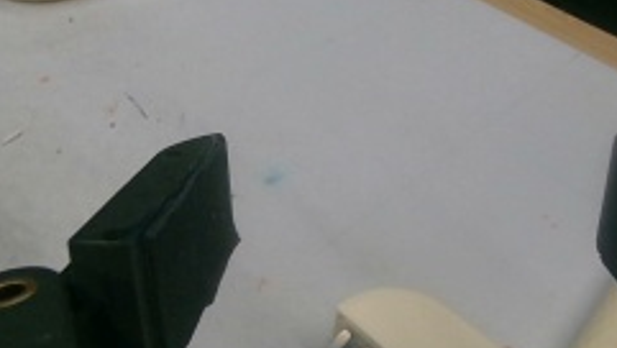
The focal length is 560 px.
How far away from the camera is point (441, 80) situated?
352 mm

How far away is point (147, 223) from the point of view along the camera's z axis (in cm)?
7.3

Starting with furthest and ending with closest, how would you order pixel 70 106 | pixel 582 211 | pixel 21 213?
pixel 70 106 > pixel 582 211 > pixel 21 213

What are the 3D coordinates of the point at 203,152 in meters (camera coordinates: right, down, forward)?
(-0.017, -0.004, 0.092)

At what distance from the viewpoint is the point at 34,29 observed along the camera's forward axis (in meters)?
0.346

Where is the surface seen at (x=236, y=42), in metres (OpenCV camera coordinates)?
(-0.044, -0.084, 0.359)

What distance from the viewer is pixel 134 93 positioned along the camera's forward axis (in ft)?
1.019

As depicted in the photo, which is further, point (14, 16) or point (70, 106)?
point (14, 16)

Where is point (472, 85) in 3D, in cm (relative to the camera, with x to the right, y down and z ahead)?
(10.7, -5.7, 35.1)

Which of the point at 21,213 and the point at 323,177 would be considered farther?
the point at 323,177

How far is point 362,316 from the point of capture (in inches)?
7.89

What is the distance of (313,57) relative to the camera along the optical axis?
0.356 m

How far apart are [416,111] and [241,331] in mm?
171

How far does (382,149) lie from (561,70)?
0.172m

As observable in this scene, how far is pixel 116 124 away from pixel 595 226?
24.8 centimetres

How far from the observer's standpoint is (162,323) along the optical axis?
7.3 centimetres

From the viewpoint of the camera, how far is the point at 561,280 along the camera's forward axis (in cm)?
24.4

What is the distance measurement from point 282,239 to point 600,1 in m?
1.762

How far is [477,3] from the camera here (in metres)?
0.436

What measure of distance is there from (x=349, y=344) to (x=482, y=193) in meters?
0.120

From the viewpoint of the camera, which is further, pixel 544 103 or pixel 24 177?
pixel 544 103

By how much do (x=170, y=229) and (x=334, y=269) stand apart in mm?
170

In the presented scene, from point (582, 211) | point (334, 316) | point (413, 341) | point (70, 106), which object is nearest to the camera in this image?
point (413, 341)
